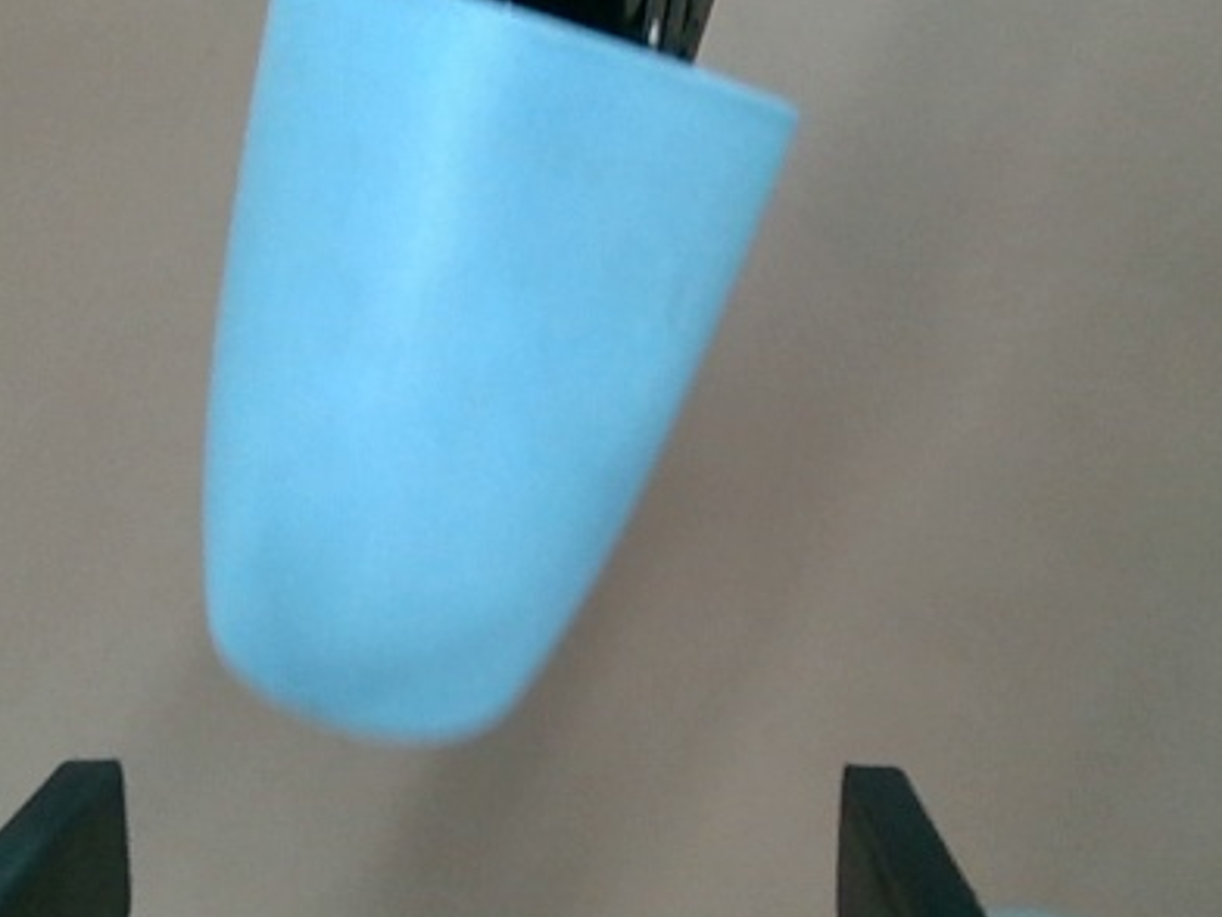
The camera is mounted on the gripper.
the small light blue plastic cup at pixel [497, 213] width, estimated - 8.2 cm
